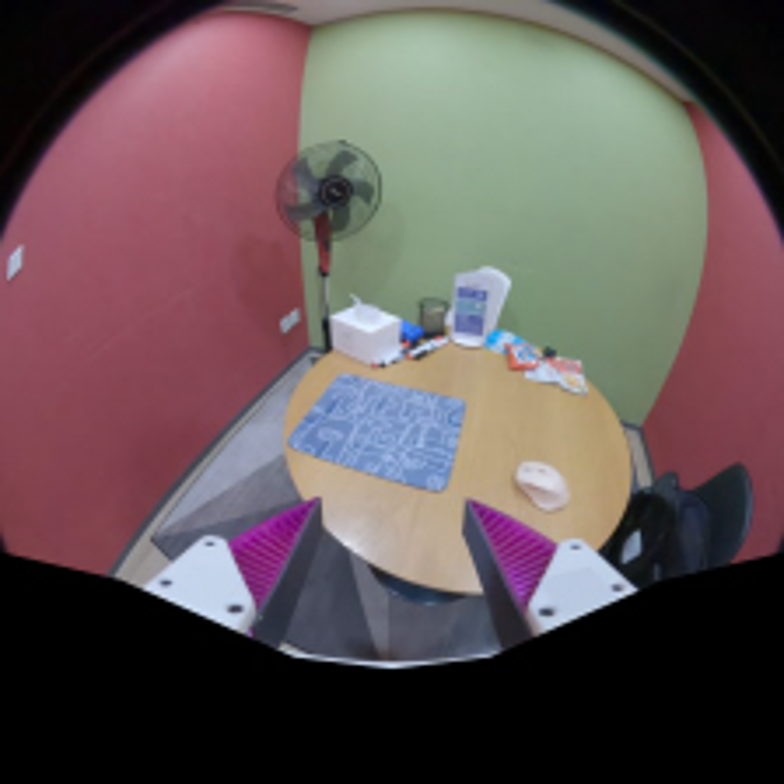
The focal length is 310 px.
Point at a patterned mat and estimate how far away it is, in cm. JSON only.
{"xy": [383, 428], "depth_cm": 59.1}
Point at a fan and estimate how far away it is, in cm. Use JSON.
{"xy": [330, 197], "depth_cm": 98.5}
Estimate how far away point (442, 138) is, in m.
1.077
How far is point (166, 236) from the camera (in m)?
0.799
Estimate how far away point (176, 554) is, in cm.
90.8
